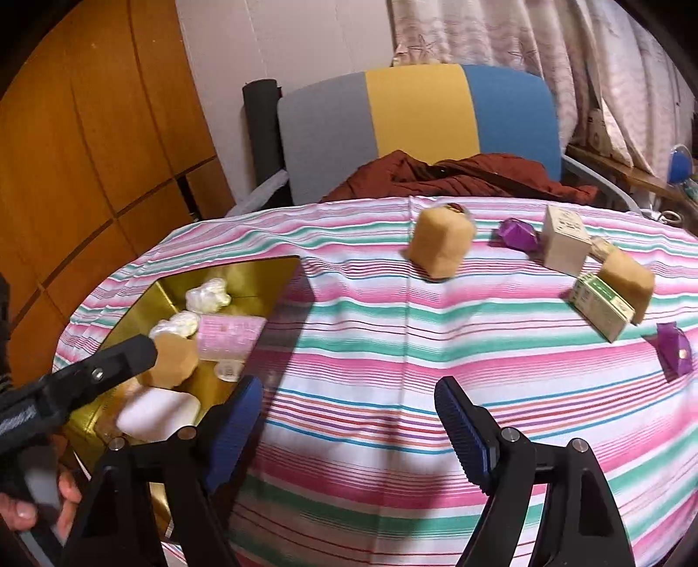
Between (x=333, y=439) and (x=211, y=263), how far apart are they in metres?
0.391

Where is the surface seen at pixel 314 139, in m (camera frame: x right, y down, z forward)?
(-0.124, -0.623, 0.871)

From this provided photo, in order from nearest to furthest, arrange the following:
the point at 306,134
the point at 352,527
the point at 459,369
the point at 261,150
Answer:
the point at 352,527 → the point at 459,369 → the point at 306,134 → the point at 261,150

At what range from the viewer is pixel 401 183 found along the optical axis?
0.554 m

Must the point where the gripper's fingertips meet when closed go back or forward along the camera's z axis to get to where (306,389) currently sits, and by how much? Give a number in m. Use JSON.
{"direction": "forward", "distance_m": 0.072}

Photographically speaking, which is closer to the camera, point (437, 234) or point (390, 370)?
point (390, 370)

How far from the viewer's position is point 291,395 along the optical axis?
7.87 inches

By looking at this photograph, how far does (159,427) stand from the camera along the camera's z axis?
0.166m

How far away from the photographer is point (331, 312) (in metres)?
0.261

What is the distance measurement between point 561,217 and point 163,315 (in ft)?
1.867

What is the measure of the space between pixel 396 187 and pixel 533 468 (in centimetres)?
58.5

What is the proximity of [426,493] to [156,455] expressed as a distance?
0.141 m

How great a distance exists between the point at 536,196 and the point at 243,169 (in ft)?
4.465

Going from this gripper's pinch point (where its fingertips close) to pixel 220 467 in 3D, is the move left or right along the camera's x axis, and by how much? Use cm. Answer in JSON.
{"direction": "left", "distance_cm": 4.1}

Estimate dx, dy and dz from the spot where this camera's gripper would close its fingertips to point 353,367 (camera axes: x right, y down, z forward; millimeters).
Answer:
(4, 13, 78)

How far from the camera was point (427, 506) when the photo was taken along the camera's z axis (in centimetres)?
11.8

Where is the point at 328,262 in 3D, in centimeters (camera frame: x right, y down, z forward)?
(-2.3, -5.2, 32.6)

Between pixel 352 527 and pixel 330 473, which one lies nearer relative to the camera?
pixel 352 527

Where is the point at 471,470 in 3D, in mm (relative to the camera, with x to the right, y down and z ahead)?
(41, 54, 69)

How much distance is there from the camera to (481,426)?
76 mm

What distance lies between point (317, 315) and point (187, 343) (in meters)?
0.136

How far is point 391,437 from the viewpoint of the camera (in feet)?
0.519

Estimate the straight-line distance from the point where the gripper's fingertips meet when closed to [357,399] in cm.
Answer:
6.5

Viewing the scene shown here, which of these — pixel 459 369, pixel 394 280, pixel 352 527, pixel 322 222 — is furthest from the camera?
pixel 322 222

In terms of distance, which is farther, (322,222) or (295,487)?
(322,222)

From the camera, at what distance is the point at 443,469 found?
0.134 m

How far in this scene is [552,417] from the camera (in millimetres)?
133
